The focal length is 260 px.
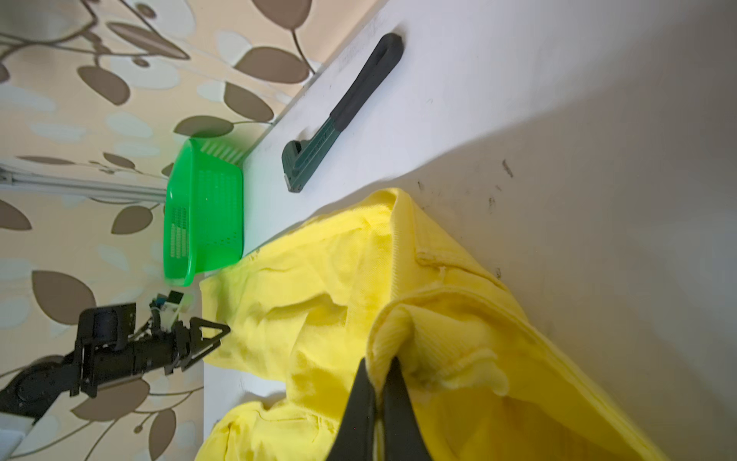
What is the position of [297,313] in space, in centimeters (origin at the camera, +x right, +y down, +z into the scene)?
(-10.4, 11.0, 33.9)

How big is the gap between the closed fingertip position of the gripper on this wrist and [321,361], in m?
0.18

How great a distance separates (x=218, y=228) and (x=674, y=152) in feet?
1.89

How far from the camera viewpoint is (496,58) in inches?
7.09

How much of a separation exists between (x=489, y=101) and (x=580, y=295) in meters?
0.13

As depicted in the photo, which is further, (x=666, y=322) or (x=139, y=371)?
(x=139, y=371)

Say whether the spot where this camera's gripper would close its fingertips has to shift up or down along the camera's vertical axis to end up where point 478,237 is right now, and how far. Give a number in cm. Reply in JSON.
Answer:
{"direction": "up", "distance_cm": 4.2}

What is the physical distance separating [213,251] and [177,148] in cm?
24.4

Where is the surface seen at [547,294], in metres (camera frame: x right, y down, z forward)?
(0.100, 0.039, 0.152)

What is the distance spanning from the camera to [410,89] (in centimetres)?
23.4

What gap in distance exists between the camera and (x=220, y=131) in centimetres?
50.9

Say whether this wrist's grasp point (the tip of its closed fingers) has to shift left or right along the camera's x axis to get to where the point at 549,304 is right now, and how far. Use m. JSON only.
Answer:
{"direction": "right", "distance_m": 0.101}

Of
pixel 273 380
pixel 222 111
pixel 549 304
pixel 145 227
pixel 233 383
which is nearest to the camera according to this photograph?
pixel 549 304

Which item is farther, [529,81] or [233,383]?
[233,383]

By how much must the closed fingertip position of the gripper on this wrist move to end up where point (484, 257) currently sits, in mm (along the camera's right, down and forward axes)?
(76, -29, 84)

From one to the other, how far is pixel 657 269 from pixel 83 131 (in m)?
0.76

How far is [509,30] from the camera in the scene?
17.5cm

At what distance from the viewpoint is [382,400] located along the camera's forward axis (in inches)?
2.90

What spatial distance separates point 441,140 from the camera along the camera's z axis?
208 mm

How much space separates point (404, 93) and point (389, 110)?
20 mm

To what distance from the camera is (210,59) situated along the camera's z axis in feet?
1.14

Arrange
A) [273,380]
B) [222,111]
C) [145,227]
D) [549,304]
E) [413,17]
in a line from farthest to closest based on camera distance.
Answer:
[145,227] > [222,111] > [273,380] > [413,17] > [549,304]

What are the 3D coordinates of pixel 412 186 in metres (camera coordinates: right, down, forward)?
(0.032, -0.031, 0.226)

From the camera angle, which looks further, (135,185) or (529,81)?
(135,185)

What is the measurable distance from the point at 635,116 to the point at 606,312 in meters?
0.09

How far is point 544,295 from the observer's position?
0.502ft

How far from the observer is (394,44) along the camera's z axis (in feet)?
0.76
